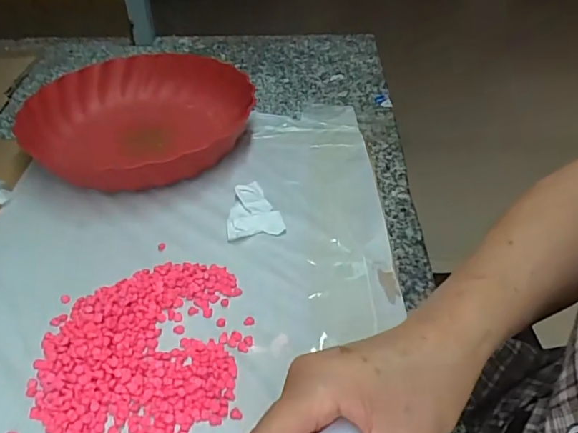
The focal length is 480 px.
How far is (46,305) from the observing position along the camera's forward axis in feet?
1.172

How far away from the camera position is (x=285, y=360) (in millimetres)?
320

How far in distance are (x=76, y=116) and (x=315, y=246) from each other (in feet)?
1.144

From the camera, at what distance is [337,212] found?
43.8cm

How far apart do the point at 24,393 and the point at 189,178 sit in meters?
0.232

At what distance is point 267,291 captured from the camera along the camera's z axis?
1.194ft

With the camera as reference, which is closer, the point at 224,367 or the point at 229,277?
the point at 224,367

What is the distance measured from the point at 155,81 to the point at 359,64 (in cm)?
30.2

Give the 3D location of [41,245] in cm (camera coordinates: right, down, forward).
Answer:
(-21.9, 2.6, 40.5)

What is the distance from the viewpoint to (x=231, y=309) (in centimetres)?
35.0

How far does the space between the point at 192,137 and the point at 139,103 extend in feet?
0.273

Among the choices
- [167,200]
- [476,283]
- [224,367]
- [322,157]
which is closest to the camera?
[476,283]

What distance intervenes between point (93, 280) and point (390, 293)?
0.234 meters

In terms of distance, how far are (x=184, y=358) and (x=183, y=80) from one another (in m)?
0.380

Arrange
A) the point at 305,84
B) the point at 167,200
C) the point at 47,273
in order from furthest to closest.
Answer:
1. the point at 305,84
2. the point at 167,200
3. the point at 47,273

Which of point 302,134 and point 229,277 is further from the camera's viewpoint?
point 302,134

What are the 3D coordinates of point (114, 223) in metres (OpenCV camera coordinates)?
(-0.160, 0.006, 0.423)

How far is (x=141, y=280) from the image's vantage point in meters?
0.359

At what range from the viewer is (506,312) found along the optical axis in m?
0.270

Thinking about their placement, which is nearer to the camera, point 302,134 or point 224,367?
point 224,367

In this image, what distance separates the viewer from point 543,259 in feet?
1.000

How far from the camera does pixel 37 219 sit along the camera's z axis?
16.95 inches

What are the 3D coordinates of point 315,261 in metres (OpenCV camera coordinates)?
(0.021, 0.036, 0.389)
